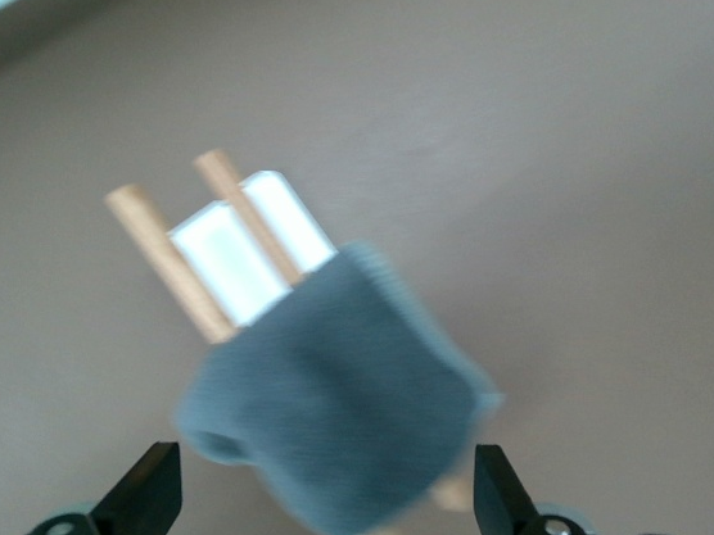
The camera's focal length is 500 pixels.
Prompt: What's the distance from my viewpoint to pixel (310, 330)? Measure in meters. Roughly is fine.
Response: About 0.18 meters.

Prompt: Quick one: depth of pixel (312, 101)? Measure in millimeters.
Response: About 371 millimeters.

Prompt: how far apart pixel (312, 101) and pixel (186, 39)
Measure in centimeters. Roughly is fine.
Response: About 10 centimeters.

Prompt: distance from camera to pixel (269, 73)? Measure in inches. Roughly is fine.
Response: About 15 inches.

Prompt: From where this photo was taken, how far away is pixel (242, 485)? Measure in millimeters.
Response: About 364 millimeters.

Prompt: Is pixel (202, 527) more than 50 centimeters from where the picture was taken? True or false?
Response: False.

